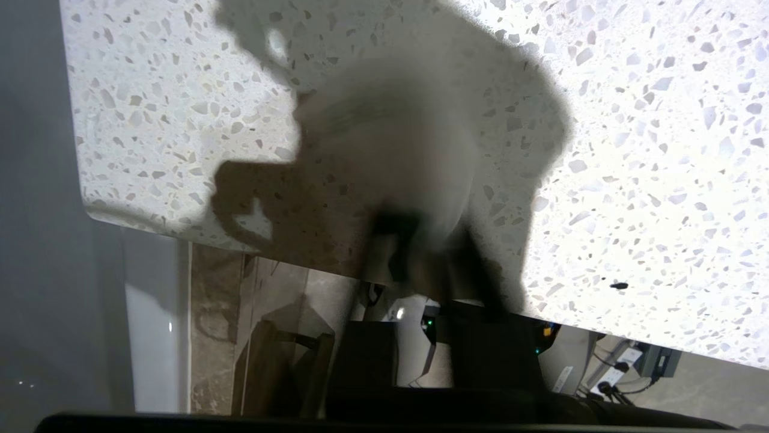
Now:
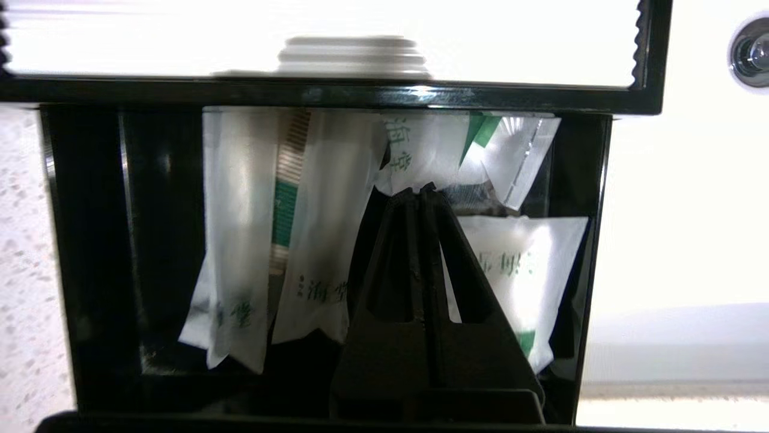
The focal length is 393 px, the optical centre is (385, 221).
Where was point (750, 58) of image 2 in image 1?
out of view
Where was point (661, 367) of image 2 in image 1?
out of view
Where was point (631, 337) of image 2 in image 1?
out of view
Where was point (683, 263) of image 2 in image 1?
out of view
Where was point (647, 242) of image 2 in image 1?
out of view
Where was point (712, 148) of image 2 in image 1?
out of view
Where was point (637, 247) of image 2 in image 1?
out of view
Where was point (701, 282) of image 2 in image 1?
out of view
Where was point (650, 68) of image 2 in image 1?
out of view
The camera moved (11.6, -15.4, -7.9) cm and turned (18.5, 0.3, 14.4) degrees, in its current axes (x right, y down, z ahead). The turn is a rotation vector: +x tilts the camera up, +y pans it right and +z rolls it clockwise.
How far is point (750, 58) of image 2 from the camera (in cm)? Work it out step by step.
Same point in image 1: out of view, so can't triangulate
Estimated depth: about 32.8 cm
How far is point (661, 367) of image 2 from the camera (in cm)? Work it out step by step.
Same point in image 1: out of view, so can't triangulate
Estimated depth: about 24.6 cm
